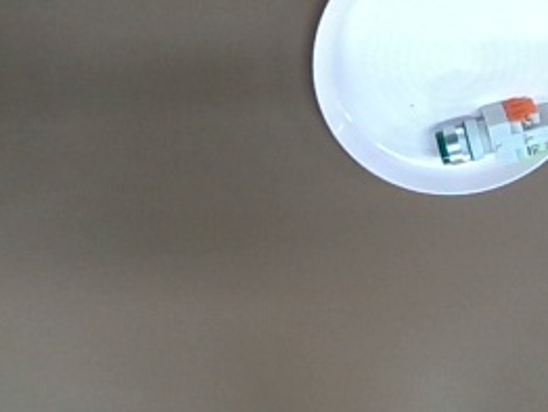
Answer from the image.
How far from the camera would you say the surface at <454, 339> is? Roughly is fine.
635 mm
Identify the one closer to the camera: the surface at <496, 93> or the surface at <72, 325>.
the surface at <496, 93>
400 mm — is the surface at <99, 364> closer than that to the camera? Answer yes or no.
no
The surface at <438, 331> is less than 1000 mm from camera, true? Answer yes or no.
yes
